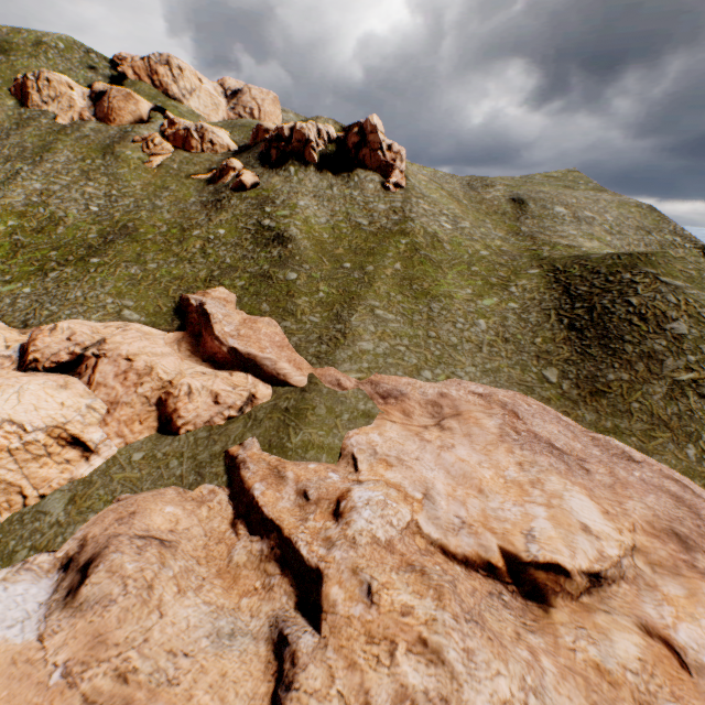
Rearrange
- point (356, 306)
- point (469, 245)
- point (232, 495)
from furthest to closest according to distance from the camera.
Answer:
point (469, 245) → point (356, 306) → point (232, 495)

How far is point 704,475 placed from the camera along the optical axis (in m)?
23.0

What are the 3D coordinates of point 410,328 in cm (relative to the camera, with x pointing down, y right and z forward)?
(-220, 536, 3269)

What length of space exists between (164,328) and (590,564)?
36.3 meters

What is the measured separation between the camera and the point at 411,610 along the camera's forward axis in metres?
13.0

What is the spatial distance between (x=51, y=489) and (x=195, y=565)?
13187 millimetres

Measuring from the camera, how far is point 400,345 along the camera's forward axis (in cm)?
3092

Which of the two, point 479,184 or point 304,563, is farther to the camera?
point 479,184

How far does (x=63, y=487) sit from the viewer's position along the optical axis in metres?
22.3

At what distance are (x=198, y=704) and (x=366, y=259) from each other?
125 feet

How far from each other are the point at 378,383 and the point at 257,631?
16746 millimetres

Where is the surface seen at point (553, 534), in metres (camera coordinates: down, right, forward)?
(8.80, 9.70, 17.02)

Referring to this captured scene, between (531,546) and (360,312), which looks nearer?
(531,546)

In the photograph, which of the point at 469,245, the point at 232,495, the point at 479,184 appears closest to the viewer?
the point at 232,495

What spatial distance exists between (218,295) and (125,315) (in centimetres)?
905

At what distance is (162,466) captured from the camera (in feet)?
76.2

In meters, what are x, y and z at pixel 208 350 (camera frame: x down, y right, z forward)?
(-0.14, -12.24, 30.02)

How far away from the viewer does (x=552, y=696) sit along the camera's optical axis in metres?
12.3

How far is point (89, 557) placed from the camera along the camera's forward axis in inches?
593

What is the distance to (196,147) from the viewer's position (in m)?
65.1

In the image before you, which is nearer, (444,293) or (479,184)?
(444,293)

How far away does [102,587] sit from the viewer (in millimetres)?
13484

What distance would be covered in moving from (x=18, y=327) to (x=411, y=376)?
36.2 m
